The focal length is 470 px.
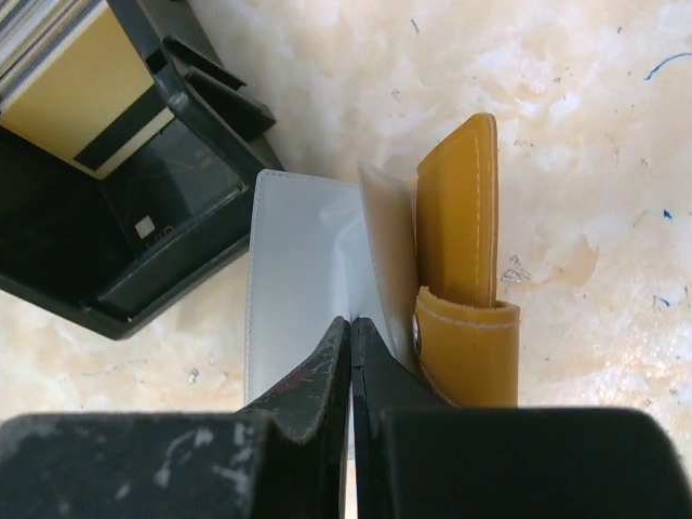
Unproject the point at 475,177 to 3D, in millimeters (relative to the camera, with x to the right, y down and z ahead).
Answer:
(30, -19, 106)

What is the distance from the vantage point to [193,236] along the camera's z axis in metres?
0.202

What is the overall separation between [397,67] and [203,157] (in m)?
0.108

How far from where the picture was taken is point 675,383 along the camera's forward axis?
176 mm

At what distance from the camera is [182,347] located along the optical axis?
0.255m

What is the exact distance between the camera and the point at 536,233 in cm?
19.3

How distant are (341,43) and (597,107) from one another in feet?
0.385

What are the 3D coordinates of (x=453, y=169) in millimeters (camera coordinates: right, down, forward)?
(27, -22, 115)

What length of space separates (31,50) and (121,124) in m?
0.047

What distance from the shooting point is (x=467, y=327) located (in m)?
0.102

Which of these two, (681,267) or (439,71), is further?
(439,71)

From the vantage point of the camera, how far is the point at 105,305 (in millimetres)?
219

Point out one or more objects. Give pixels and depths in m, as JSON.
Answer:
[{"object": "black open-topped box", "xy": [124, 293], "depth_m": 0.217}, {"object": "orange card holder", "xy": [460, 195], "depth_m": 0.113}]

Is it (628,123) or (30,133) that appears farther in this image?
(30,133)

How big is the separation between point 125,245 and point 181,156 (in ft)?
0.196

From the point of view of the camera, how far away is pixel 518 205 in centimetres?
19.5

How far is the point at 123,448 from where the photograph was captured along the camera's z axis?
3.3 centimetres

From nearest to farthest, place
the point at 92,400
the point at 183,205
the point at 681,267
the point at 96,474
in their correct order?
the point at 96,474, the point at 681,267, the point at 183,205, the point at 92,400
